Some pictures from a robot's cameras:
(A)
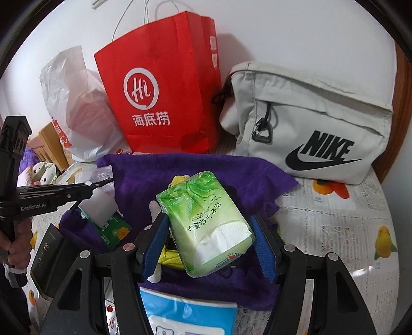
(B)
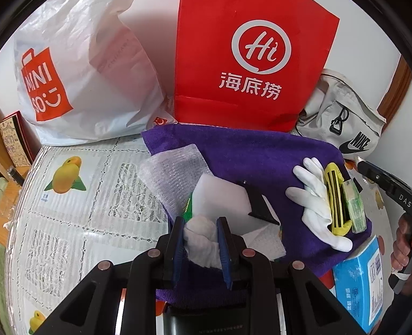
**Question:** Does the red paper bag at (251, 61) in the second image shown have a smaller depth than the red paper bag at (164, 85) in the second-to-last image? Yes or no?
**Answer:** yes

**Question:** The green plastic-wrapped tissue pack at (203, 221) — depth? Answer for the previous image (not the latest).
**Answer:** 10.7 cm

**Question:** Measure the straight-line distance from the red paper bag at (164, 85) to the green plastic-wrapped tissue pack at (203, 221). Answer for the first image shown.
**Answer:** 22.6 cm

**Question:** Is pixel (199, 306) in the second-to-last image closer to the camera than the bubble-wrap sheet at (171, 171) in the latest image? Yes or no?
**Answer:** yes

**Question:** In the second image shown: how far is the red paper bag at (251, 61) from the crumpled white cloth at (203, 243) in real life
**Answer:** 22.8 cm

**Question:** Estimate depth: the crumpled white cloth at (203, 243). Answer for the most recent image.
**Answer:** 10.5 cm

